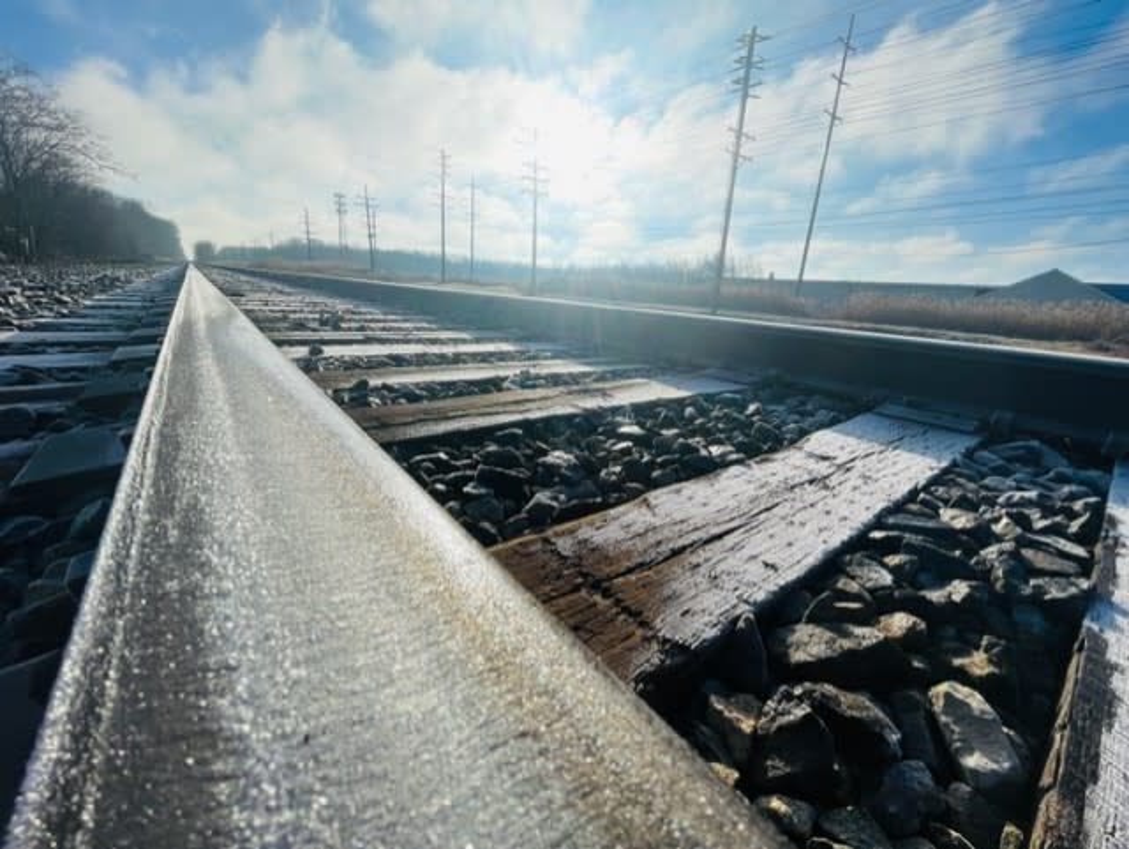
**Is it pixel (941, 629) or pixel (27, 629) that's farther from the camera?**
As for pixel (941, 629) and pixel (27, 629), the farther away is pixel (941, 629).

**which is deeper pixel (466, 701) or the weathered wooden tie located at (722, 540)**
Of pixel (466, 701) and the weathered wooden tie located at (722, 540), the one farther from the camera is the weathered wooden tie located at (722, 540).

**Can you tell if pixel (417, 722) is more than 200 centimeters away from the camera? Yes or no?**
no

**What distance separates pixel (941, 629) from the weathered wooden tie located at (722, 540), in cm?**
In the real scene, pixel (941, 629) and the weathered wooden tie located at (722, 540) are separated by 42.2 centimeters, point to point.

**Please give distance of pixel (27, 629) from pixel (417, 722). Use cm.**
Taking depth into account, pixel (27, 629) and pixel (417, 722) are 77.3 centimeters apart.

